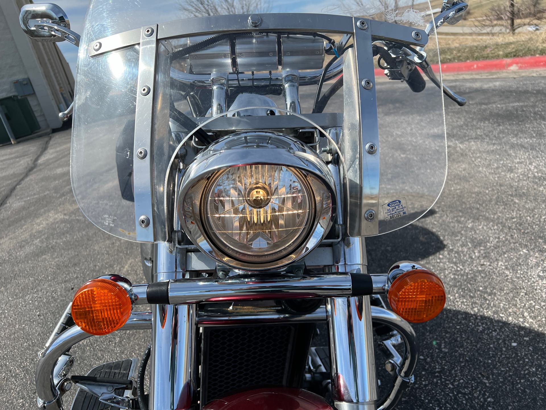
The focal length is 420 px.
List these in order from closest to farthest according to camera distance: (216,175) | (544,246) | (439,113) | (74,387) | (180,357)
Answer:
(216,175)
(180,357)
(439,113)
(74,387)
(544,246)

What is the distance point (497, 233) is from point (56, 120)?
36.2ft

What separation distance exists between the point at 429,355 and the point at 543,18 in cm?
1397

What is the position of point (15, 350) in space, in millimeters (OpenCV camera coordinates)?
(-1676, 946, 2713)

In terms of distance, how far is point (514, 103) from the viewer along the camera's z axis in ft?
21.6

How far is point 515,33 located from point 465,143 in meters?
9.84

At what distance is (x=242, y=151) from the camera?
96 cm

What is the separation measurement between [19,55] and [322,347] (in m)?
11.9

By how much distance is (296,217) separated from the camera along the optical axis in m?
1.07

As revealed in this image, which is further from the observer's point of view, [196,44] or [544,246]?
[544,246]

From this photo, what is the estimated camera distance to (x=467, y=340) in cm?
243

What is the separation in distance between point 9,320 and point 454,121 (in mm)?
6054

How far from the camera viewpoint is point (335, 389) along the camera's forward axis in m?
1.22

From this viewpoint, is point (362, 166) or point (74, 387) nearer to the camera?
point (362, 166)

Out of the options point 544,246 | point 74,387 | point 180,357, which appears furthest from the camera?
point 544,246

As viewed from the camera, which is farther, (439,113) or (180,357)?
(439,113)

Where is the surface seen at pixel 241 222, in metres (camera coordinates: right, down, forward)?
(-0.08, 0.04, 1.06)

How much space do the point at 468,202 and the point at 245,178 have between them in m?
3.55

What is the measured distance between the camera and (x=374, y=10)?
4.60 ft

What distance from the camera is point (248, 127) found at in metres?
1.29

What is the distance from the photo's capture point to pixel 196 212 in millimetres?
1052

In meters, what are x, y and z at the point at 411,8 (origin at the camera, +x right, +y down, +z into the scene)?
(0.49, -0.69, 1.47)

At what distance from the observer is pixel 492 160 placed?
15.8ft
